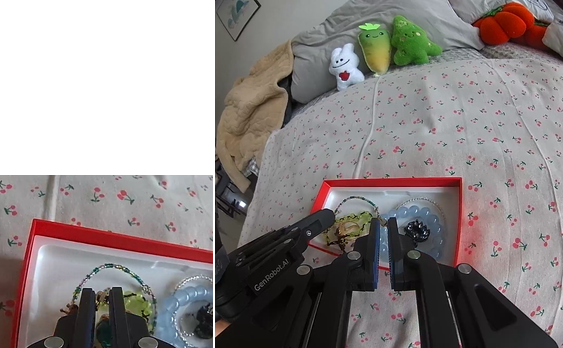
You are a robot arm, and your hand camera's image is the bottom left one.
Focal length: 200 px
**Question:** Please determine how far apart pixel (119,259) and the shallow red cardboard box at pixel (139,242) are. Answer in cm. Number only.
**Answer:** 1.8

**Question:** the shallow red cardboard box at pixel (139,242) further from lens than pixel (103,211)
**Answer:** No.

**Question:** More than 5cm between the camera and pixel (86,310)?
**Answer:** Yes.

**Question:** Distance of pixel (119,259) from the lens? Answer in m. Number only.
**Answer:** 0.170

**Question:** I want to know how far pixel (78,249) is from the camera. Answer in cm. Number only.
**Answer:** 16.3

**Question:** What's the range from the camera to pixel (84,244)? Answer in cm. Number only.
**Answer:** 16.5

